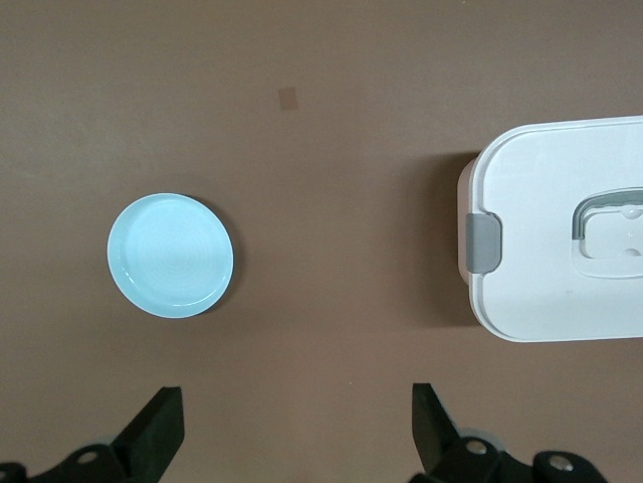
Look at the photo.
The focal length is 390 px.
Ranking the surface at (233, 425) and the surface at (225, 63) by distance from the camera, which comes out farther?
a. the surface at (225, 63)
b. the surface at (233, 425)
b.
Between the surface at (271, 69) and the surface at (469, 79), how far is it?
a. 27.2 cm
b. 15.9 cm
a.
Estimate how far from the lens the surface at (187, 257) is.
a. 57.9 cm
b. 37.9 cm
a.
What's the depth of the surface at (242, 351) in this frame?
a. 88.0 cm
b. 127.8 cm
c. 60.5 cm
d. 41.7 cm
c.
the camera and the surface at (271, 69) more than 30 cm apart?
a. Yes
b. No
a.
